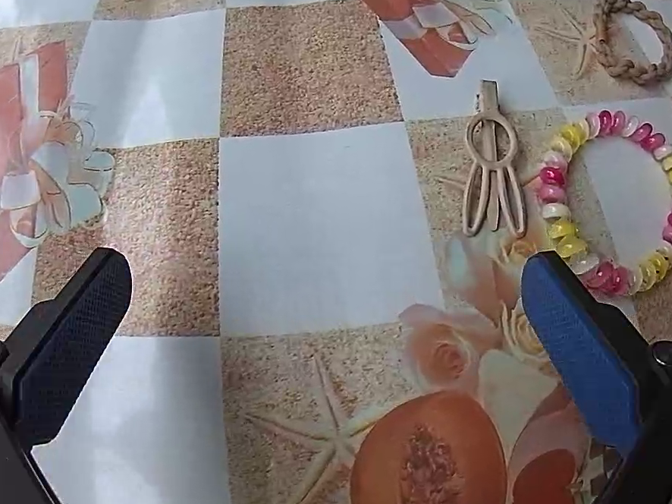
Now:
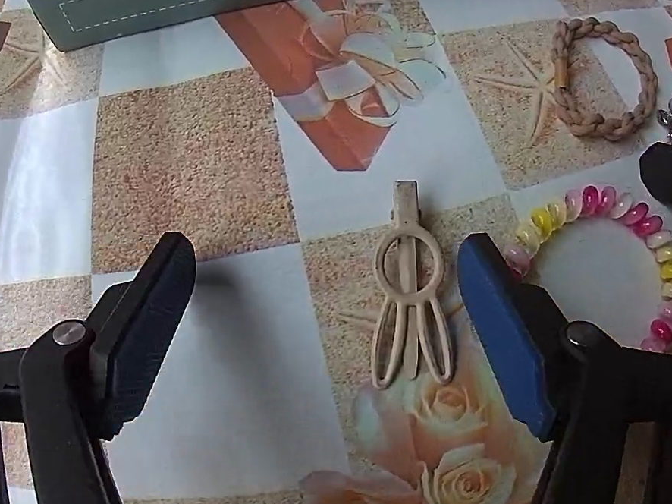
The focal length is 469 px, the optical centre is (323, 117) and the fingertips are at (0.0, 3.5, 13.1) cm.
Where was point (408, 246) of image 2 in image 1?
[489, 127]
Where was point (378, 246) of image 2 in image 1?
[467, 124]
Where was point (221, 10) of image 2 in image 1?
out of view
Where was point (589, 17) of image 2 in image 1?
out of view
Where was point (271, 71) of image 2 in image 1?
[376, 3]
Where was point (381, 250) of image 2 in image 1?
[470, 126]
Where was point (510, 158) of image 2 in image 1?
[561, 84]
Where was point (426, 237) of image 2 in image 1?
[504, 122]
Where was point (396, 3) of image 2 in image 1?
out of view
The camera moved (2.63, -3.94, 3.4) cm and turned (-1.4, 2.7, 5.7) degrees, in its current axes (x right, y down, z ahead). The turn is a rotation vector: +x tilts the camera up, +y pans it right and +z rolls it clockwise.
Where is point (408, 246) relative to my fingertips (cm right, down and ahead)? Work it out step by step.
Same point in image 1: (489, 127)
Lens distortion: small
Corrected for the turn = (489, 127) rotated by (1.4, -2.7, -5.7) degrees = (464, 100)
Parallax in y = 100 − 246 = -146 px
Pixels from centre = 100 − 117 = -17 px
Depth = (focal length × move down − pixels from centre × move ahead) / parallax = (469 × (-3.94) − (-17) × 3.4) / (-146) = (-1847.86 − (-57.8)) / (-146) = -1790.06 / (-146) = 12.3 cm
Right of the camera = (x − centre x) × depth / focal length = (408 − 323) × 12.3 / 469 = 2.2 cm
Down from the camera = (y − centre y) × depth / focal length = (246 − 117) × 12.3 / 469 = 3.4 cm
Offset = (right, down, depth) − fingertips = (2.2, 3.4, 12.3) − (0.0, 3.5, 13.1) = (2.2, -0.1, -0.8) cm
If I closed now, would that point be between the fingertips? maybe
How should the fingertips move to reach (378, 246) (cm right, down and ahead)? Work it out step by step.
Same point in image 1: (467, 124)
Lens distortion: small
Corrected for the turn = (467, 124) rotated by (1.4, -2.7, -5.7) degrees = (443, 99)
Parallax in y = 99 − 246 = -147 px
Pixels from centre = 99 − 117 = -18 px
Depth = (focal length × move down − pixels from centre × move ahead) / parallax = (469 × (-3.94) − (-18) × 3.4) / (-147) = (-1847.86 − (-61.2)) / (-147) = -1786.66 / (-147) = 12.2 cm
Right of the camera = (x − centre x) × depth / focal length = (378 − 323) × 12.2 / 469 = 1.4 cm
Down from the camera = (y − centre y) × depth / focal length = (246 − 117) × 12.2 / 469 = 3.4 cm
Offset = (right, down, depth) − fingertips = (1.4, 3.4, 12.2) − (0.0, 3.5, 13.1) = (1.4, -0.1, -0.9) cm
If I closed now, would that point be between the fingertips? yes
